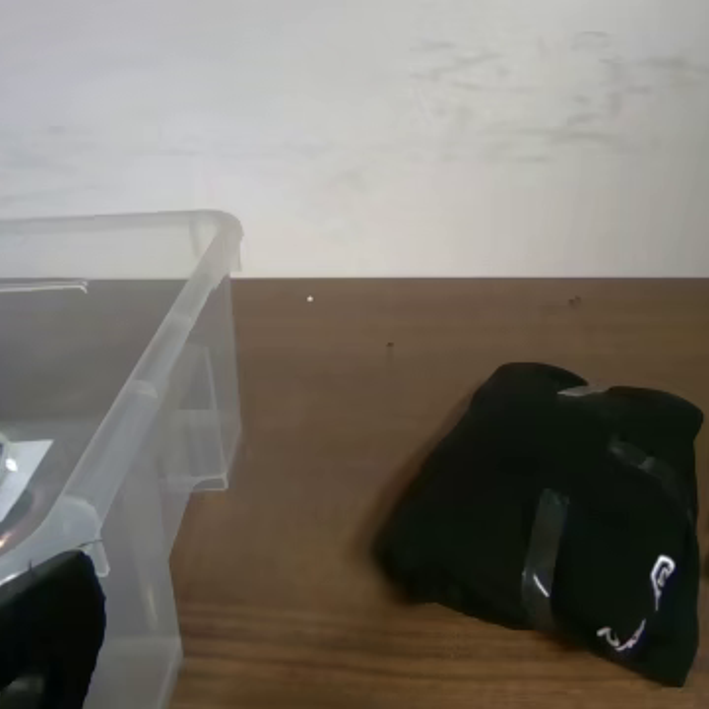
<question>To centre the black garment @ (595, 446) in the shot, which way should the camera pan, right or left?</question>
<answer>right</answer>
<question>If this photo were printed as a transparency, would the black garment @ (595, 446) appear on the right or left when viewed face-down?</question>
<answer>left</answer>
